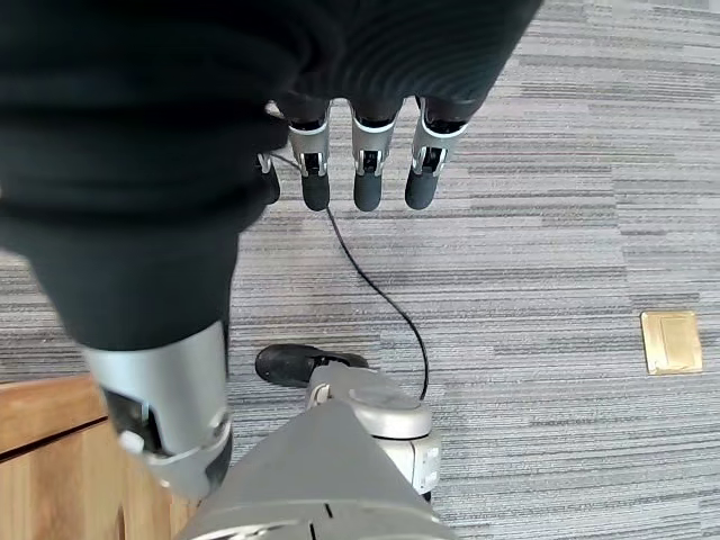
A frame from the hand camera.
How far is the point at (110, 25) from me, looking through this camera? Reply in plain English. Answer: The distance from the camera to the point at (110, 25) is 3.5 centimeters.
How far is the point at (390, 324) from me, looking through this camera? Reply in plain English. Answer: The distance from the camera to the point at (390, 324) is 61.7 centimeters.
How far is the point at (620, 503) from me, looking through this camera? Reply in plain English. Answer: The distance from the camera to the point at (620, 503) is 60.2 centimeters.
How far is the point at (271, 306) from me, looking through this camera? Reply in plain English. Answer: The distance from the camera to the point at (271, 306) is 60.9 centimeters.
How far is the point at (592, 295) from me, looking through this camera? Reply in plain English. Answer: The distance from the camera to the point at (592, 295) is 64.1 centimeters.
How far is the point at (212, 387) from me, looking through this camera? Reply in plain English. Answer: The distance from the camera to the point at (212, 387) is 6.8 centimeters.
